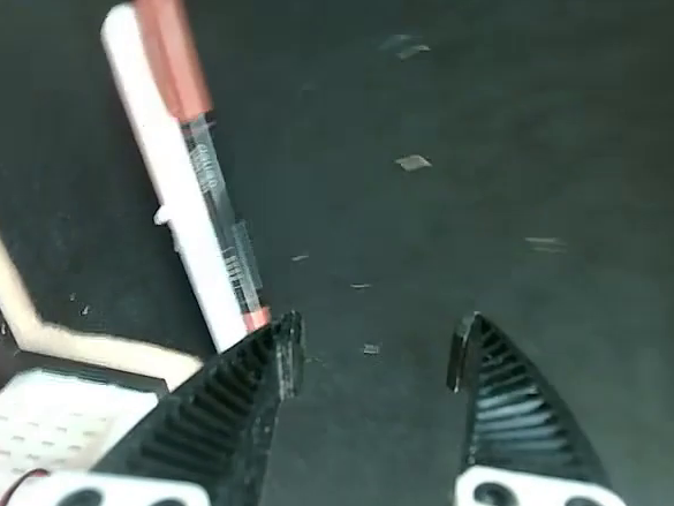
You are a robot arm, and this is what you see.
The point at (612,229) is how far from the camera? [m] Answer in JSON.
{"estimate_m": 0.211}
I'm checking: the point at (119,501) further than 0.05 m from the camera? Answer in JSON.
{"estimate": true}
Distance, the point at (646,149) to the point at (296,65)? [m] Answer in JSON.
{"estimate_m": 0.137}
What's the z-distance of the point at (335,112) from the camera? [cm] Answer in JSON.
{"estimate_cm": 19.0}
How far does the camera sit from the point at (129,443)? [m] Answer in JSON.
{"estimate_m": 0.089}
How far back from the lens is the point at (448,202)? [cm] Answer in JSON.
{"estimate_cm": 20.4}
